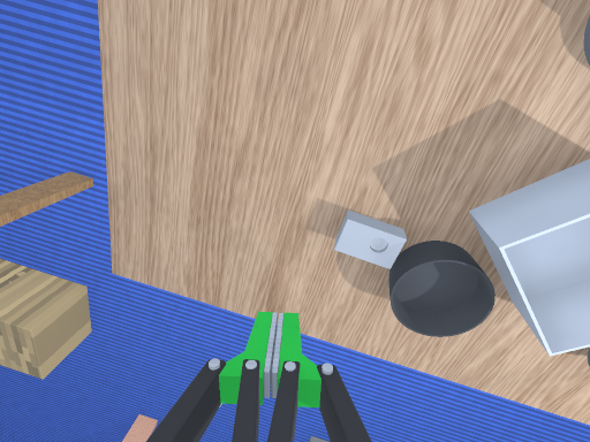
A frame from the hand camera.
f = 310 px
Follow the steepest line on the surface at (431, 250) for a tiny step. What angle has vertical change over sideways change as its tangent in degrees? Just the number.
86
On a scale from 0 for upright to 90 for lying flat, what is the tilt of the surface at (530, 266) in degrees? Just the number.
90
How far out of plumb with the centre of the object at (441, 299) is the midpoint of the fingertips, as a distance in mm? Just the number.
158
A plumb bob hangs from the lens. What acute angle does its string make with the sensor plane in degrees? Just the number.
62
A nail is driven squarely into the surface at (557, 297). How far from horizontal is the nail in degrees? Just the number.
0
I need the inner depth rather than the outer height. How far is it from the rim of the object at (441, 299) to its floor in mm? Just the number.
33
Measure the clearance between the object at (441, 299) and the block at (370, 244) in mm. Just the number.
6
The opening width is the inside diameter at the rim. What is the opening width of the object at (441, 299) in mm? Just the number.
93
